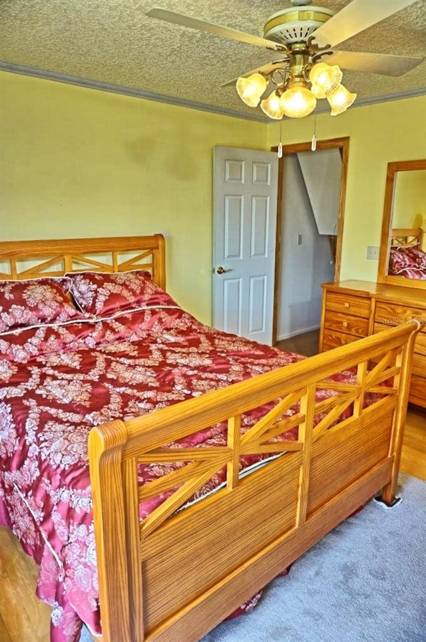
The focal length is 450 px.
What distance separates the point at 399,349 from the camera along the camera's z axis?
6.89 ft

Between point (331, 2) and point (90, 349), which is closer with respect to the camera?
point (331, 2)

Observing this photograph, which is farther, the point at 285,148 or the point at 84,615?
the point at 285,148

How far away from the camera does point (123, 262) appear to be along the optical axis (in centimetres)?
347

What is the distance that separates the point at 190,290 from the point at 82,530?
2816 mm

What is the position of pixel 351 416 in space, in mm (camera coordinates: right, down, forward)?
(602, 415, 1950)

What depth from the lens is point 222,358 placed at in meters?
2.45

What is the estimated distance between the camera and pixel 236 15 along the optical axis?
201 centimetres

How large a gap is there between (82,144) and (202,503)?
2690 millimetres

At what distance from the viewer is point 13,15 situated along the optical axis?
1995 mm

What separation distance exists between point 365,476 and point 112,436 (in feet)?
4.78

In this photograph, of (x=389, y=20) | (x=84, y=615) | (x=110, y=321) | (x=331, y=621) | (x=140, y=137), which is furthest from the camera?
(x=140, y=137)

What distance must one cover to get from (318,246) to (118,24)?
3.78 metres

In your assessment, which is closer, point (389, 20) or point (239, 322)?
point (389, 20)

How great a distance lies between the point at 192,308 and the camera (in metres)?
4.04

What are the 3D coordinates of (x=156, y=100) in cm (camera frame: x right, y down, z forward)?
(-43, -170, 345)

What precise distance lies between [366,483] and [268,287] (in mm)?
2650

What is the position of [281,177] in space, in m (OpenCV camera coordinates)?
(0.69, -1.45, 4.50)

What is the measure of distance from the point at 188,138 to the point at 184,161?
19 centimetres

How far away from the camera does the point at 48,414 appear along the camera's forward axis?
1.81 meters

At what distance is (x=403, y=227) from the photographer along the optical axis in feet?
11.6

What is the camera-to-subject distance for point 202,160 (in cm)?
387

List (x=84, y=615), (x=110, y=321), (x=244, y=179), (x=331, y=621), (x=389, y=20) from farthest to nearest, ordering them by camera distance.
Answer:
(x=244, y=179)
(x=110, y=321)
(x=389, y=20)
(x=331, y=621)
(x=84, y=615)
